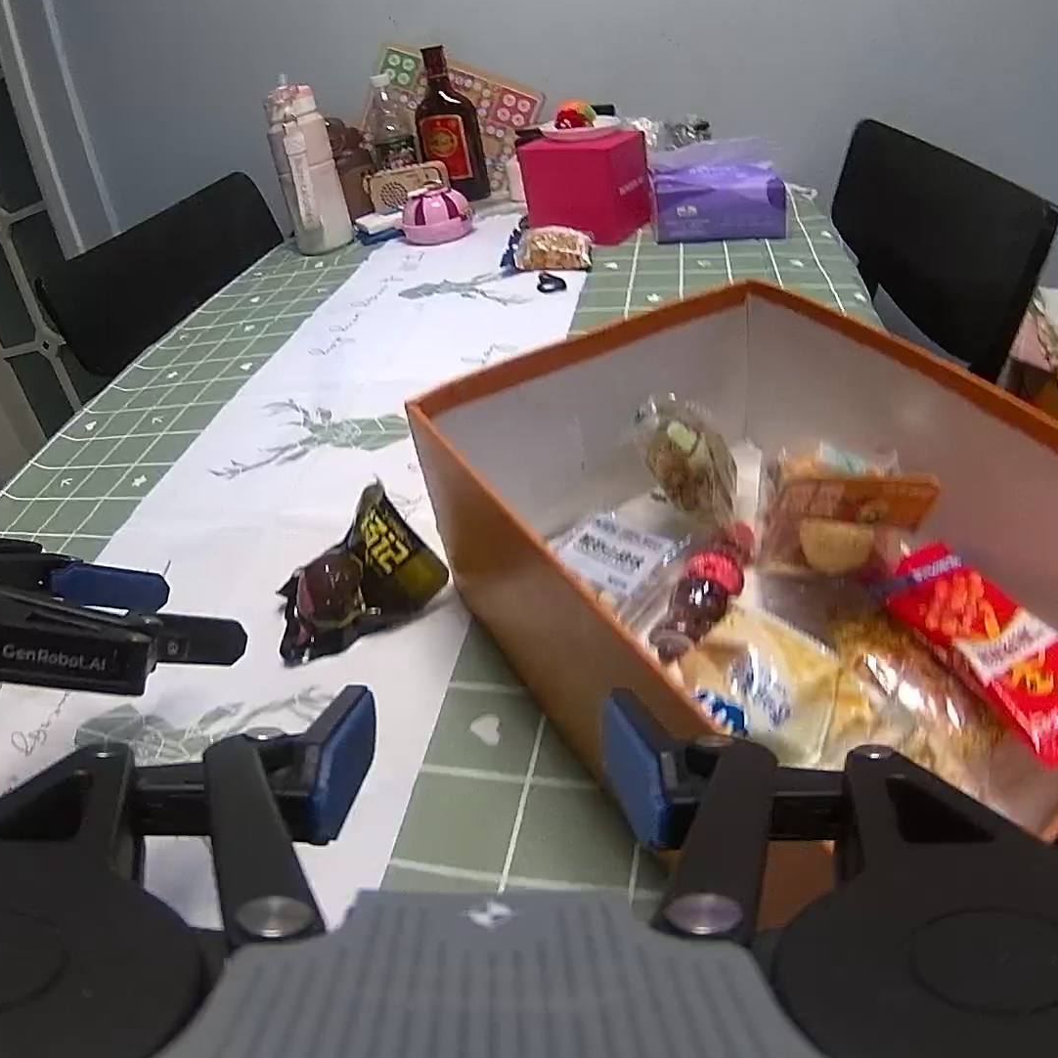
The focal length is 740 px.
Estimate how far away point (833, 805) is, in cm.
8.3
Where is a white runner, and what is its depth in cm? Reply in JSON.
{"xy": [271, 482], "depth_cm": 51.3}
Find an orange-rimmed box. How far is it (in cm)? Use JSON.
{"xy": [515, 442], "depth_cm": 36.4}
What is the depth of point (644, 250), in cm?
75.3
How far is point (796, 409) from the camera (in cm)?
39.2
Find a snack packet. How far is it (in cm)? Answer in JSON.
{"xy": [374, 579], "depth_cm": 37.4}
